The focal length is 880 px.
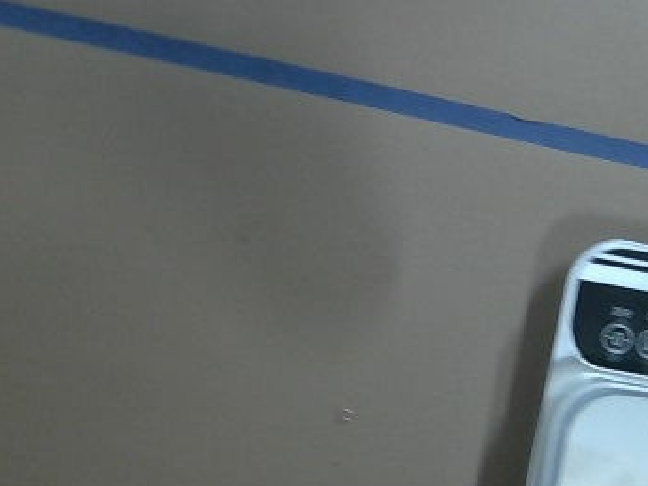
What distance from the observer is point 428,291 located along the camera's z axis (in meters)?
0.360

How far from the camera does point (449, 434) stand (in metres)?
0.360

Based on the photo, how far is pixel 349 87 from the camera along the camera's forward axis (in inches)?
14.15

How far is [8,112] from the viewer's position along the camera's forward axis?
0.361m

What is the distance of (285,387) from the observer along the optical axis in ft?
1.182

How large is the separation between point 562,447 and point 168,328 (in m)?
0.164

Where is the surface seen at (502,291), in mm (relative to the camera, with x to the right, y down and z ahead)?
(74, 20, 359)

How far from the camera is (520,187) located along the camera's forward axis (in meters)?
0.359

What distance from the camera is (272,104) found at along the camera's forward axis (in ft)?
1.182

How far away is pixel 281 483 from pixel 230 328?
6.7 cm

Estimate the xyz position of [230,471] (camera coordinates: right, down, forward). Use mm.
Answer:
(-38, 93, 360)

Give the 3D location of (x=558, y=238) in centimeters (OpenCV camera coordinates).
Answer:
(9.8, -0.2, 35.9)

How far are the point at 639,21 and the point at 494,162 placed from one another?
0.085 metres

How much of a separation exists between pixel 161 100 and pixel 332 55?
0.232 ft

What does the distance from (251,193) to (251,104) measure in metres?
0.036

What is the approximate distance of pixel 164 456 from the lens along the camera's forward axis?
36.1cm

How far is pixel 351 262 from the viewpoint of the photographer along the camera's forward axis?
1.181 feet

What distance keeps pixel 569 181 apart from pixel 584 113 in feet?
0.095
